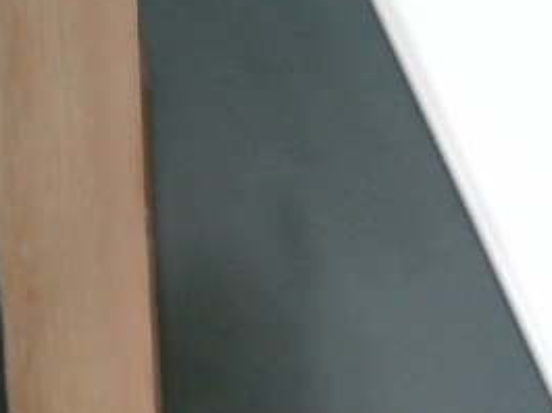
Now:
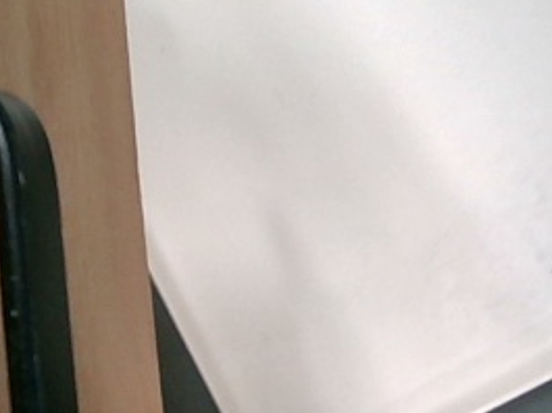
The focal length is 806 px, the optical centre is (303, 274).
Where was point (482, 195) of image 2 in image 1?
out of view
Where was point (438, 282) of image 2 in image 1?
out of view
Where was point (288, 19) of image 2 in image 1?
out of view
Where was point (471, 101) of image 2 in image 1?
out of view
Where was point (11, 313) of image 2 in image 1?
moved
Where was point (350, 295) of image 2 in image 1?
out of view
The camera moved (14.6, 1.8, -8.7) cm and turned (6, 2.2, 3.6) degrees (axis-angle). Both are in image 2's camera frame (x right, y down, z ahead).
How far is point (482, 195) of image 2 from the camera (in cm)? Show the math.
Match in image 1: out of view, so can't triangulate
Estimated depth ~ 38.2 cm
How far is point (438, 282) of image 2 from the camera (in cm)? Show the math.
Match in image 1: out of view, so can't triangulate
Estimated depth ~ 38.9 cm
